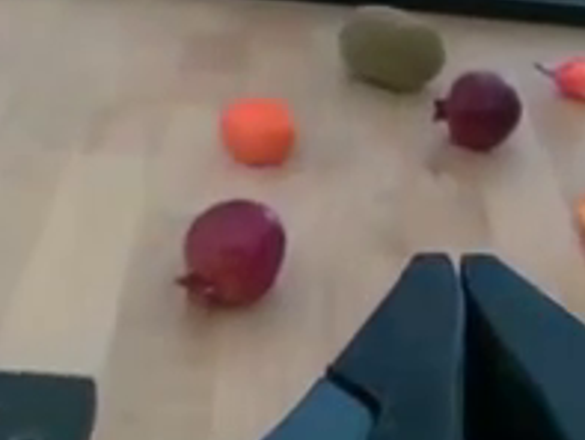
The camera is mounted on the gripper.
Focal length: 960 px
<question>Is the spot at (84, 72) further back in the scene than the spot at (384, 414)?</question>
<answer>Yes.</answer>
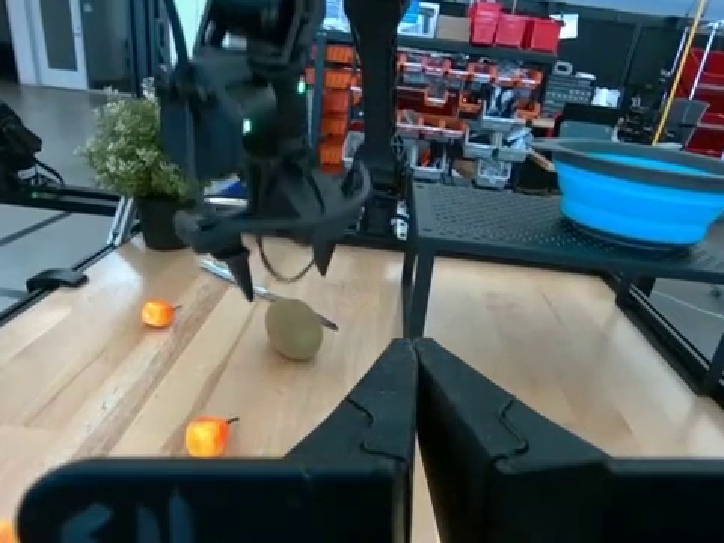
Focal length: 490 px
<question>Is the spot at (21, 481) further back in the scene than the spot at (522, 52)?</question>
<answer>No.</answer>
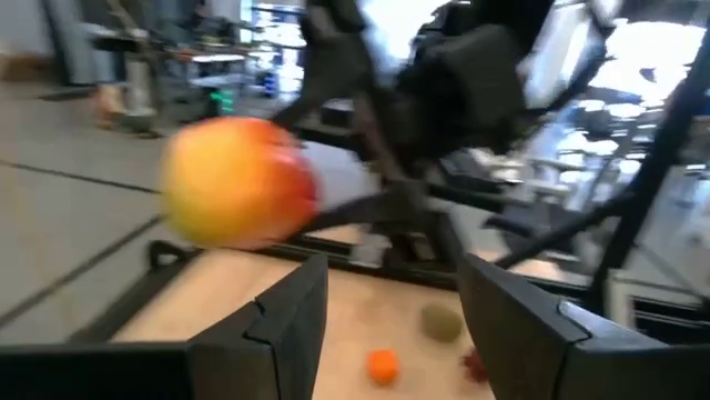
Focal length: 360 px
<question>Is the spot at (82, 288) further back in the scene than the spot at (524, 327)?</question>
<answer>Yes.</answer>
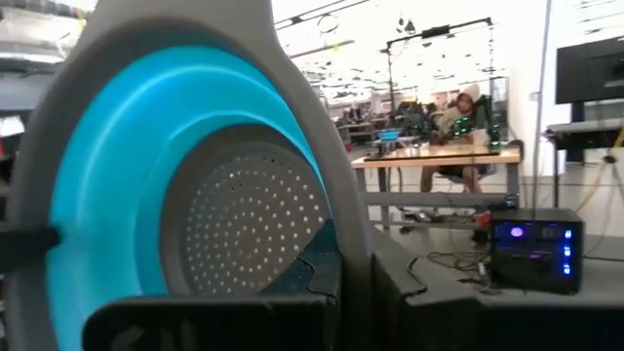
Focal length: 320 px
<question>Is the spot at (480, 215) further back in the scene than the spot at (117, 107)?</question>
<answer>Yes.</answer>
